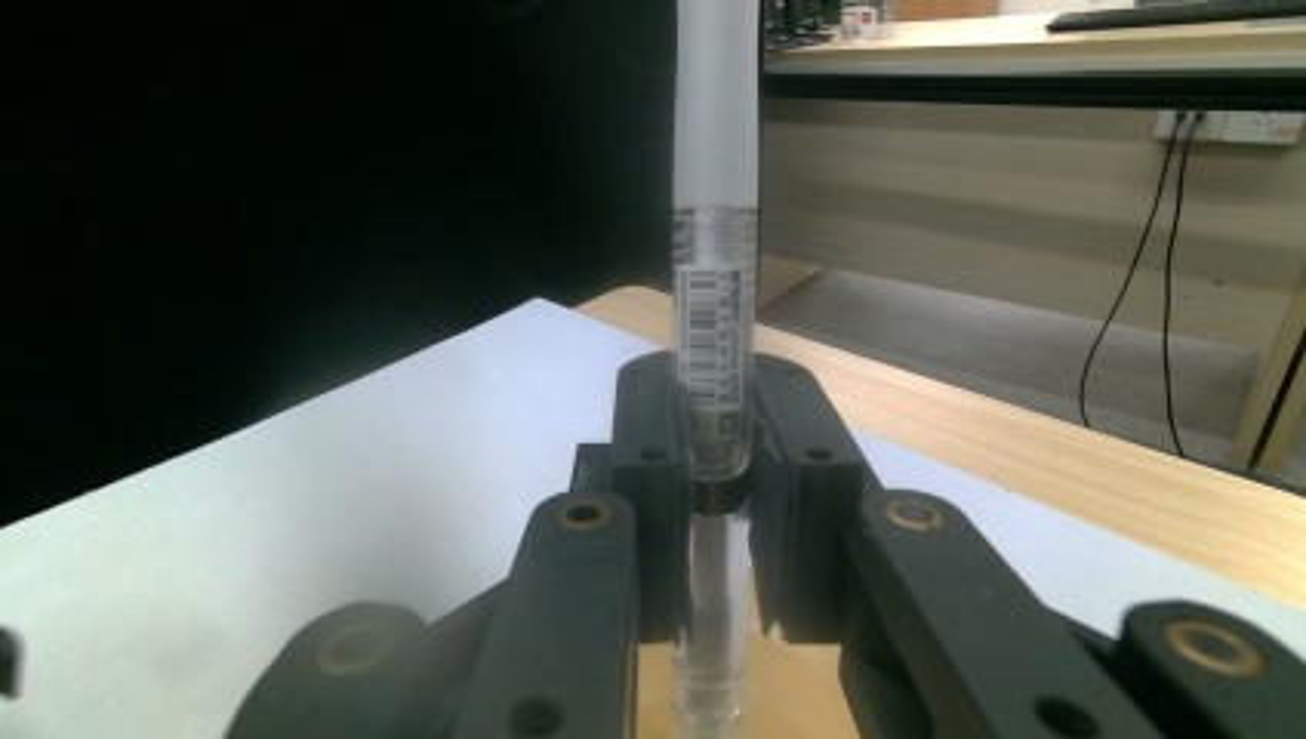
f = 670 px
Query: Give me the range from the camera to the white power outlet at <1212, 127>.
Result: 102.6 cm
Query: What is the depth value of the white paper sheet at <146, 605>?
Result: 31.8 cm
